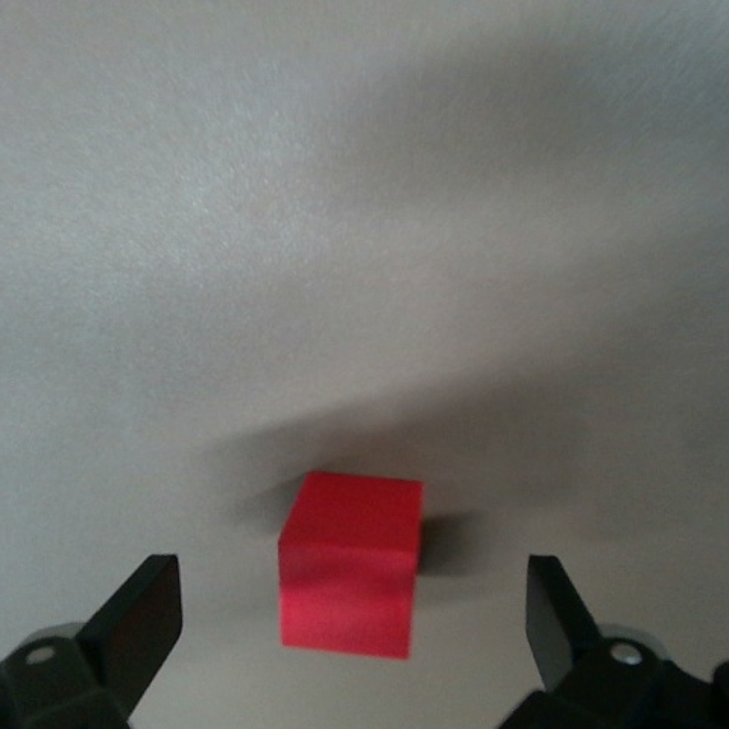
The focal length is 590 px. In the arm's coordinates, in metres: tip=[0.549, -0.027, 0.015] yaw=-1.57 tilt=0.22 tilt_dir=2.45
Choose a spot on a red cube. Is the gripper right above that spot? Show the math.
Red cube: pixel (351, 532)
Where the gripper would land: (354, 593)
Gap right in the image: about 0.002 m
Gap up in the image: about 0.025 m
Image right, in the arm's axes = (cos(yaw), sin(yaw)) = (cos(-1.57), sin(-1.57)) = (0.001, -1.000)
Image up, in the arm's axes = (-sin(yaw), cos(yaw)) = (1.000, 0.001)
Move = gap right * image right + gap up * image up = 0.002 * (0.001, -1.000) + 0.025 * (1.000, 0.001) = (0.025, -0.002) m
Target = tip + move = (0.549, -0.027) + (0.025, -0.002) = (0.574, -0.029) m
Distance to move = sqrt(0.025^2 + (-0.002)^2) = 0.025 m
Lined up (within 0.02 m)? 0.025 >= 0.02, so no
